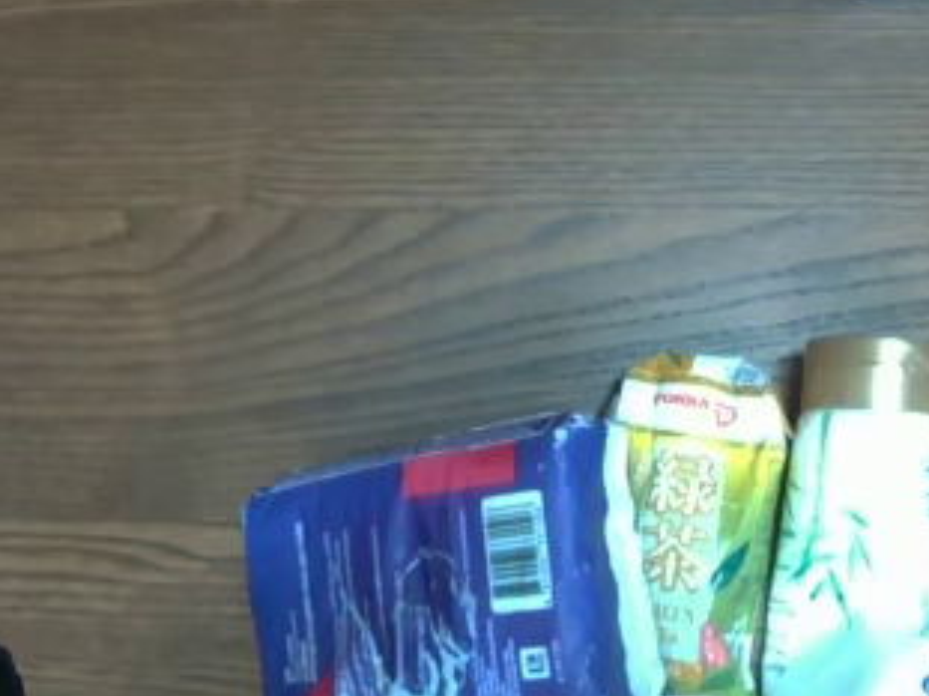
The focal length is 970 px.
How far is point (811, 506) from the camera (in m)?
0.321
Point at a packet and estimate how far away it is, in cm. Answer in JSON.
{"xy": [464, 679], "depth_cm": 27.4}
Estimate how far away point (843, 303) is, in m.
0.367
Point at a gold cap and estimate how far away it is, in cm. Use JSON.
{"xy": [867, 371], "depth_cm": 32.0}
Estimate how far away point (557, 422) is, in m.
0.283
